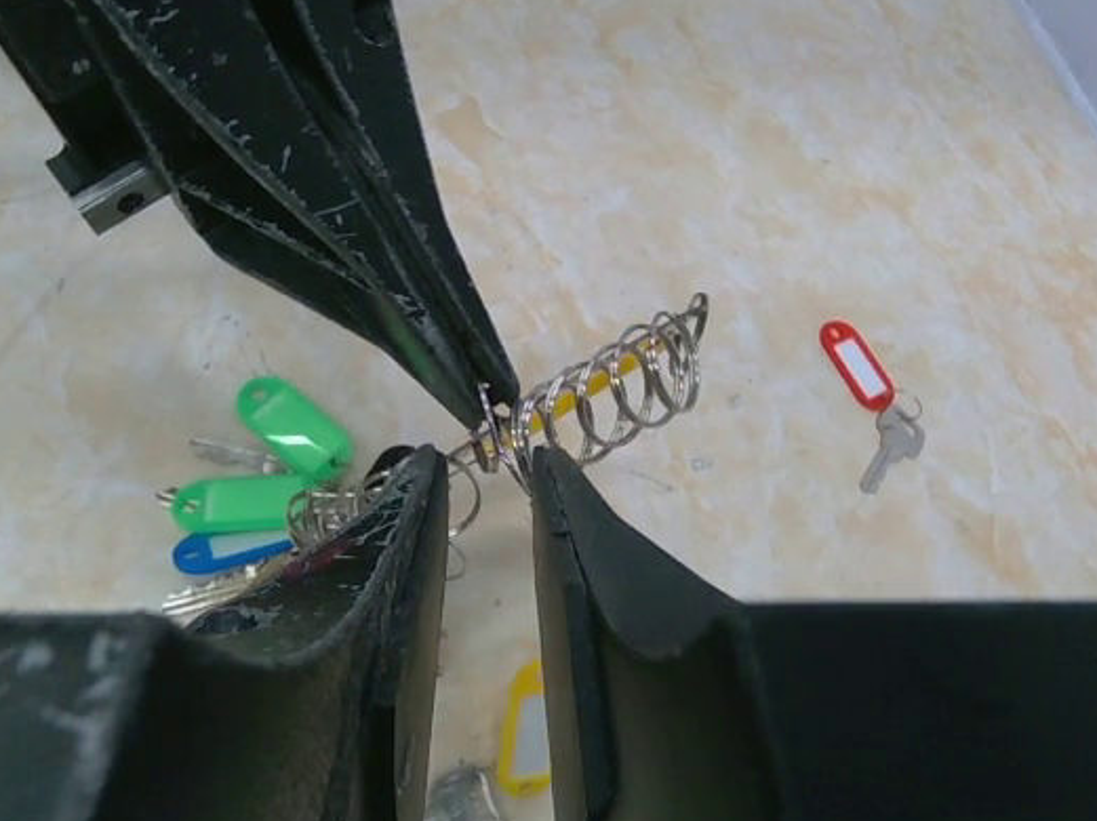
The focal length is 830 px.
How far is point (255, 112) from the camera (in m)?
0.134
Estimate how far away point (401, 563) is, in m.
0.096
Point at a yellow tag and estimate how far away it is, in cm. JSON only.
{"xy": [523, 761], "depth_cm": 27.4}
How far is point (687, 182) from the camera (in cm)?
42.1
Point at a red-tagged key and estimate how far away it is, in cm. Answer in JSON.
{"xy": [849, 354], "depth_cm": 39.8}
